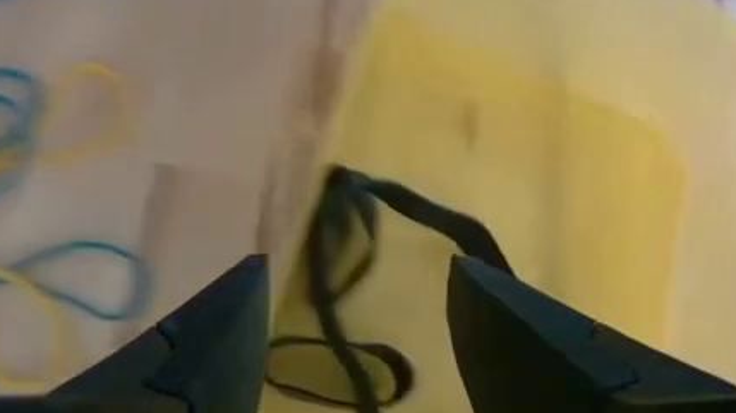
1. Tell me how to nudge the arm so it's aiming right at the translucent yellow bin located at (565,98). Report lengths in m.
right: 0.107, up: 0.003
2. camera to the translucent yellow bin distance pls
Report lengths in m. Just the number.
0.263
